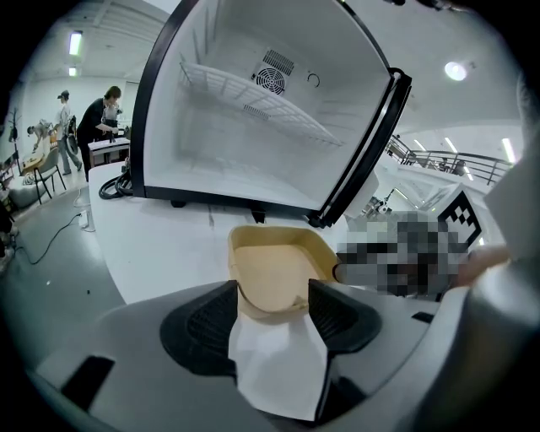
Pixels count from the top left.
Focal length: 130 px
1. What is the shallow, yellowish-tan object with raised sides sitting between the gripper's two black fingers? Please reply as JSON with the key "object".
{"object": "tray"}
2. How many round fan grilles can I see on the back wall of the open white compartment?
Just one
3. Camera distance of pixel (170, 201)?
201 mm.
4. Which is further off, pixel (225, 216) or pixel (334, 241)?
Pixel (334, 241).
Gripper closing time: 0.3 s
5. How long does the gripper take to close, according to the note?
The gripper takes 0.3 s to close.
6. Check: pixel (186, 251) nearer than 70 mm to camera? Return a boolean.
False
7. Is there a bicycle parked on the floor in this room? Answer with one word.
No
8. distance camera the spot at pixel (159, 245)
139 mm.
